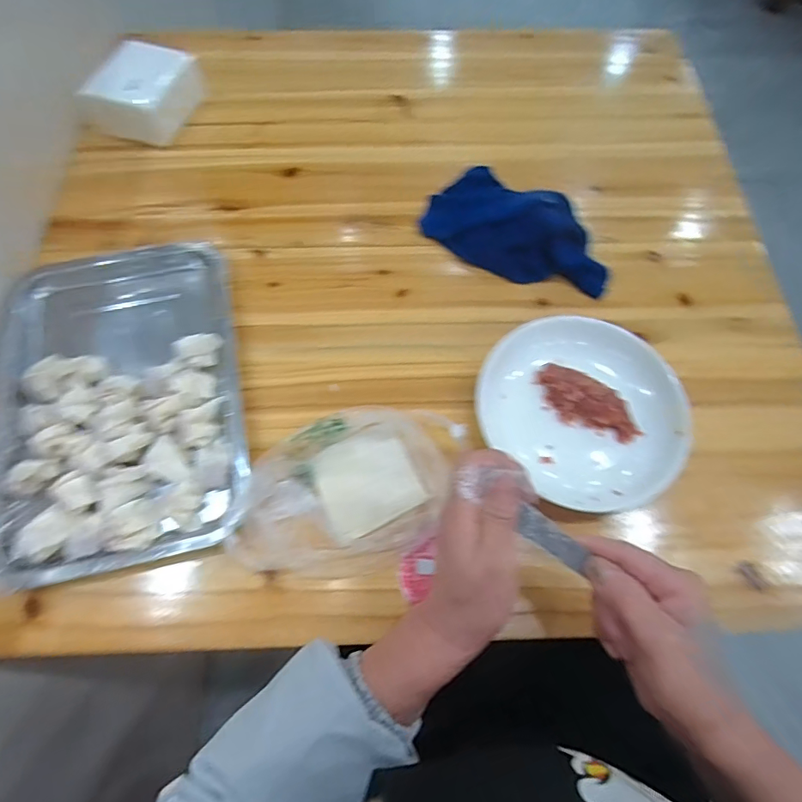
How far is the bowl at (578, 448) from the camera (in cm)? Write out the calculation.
Edge pixels: (475, 414), (691, 414)
True span: about 19.0 cm
Span in the image = 691 - 475 = 216 px
Focal length: about 490 px
Distance from the camera = focal length * true span / span in the image = 490 * 19.0 / 216 = 43.1 cm
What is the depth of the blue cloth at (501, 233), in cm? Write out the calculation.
Edge pixels: (421, 215), (608, 281)
True span: about 20.8 cm
Span in the image = sqrt((608 - 421)^2 + (281 - 215)^2) = 198 px
Distance from the camera = focal length * true span / span in the image = 490 * 20.8 / 198 = 51.5 cm
